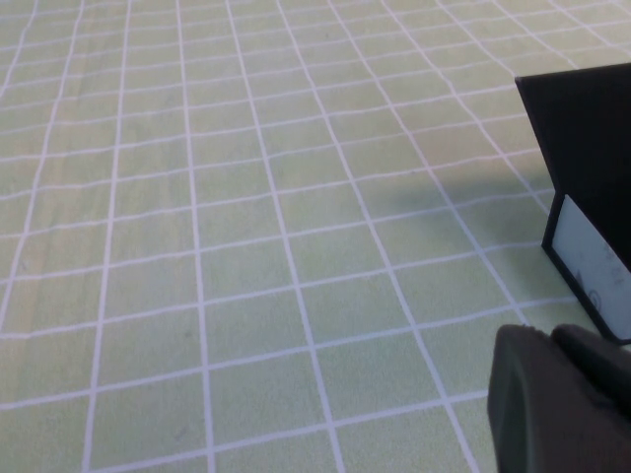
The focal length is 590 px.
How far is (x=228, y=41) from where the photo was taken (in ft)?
1.687

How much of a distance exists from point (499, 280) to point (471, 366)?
5.4 cm

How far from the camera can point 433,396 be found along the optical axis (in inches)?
9.64

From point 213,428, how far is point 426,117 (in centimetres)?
25.4

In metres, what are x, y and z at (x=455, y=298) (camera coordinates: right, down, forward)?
(0.068, 0.025, 0.283)

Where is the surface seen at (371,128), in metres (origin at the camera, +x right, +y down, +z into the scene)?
(0.040, -0.077, 0.396)

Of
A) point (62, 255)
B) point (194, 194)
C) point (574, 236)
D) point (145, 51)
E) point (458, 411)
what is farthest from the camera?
point (145, 51)

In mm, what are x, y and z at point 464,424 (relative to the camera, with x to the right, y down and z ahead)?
(60, 71, 235)

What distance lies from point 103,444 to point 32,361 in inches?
2.40

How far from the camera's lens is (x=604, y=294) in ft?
0.854

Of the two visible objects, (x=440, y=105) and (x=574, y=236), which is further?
(x=440, y=105)

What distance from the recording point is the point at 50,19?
58.3 centimetres

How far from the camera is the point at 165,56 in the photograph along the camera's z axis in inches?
19.67

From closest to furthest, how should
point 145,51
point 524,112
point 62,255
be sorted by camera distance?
point 62,255 < point 524,112 < point 145,51

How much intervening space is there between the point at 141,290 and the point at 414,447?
0.154 metres

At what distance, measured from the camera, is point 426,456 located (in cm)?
22.6

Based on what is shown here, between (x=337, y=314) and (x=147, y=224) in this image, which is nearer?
(x=337, y=314)

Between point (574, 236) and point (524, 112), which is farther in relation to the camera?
point (524, 112)

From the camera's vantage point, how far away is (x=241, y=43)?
0.509 m

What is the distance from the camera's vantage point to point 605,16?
0.489 meters

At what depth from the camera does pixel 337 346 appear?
10.50 inches

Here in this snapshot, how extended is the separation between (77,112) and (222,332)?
9.81 inches
